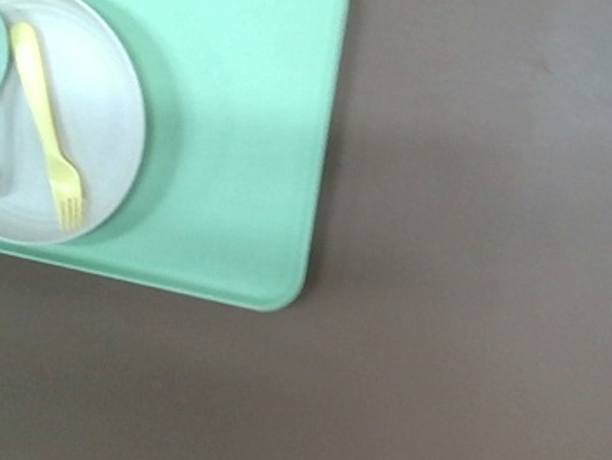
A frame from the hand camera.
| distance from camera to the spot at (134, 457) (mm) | 589 |
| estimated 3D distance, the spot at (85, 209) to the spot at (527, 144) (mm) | 342 |
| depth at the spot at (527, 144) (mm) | 459 |
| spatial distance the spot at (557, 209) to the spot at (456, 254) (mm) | 79 |
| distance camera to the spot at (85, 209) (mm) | 551 |
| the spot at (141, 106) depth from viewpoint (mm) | 519 |
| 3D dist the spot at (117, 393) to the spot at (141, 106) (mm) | 239 |
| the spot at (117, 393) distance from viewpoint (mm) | 583 |
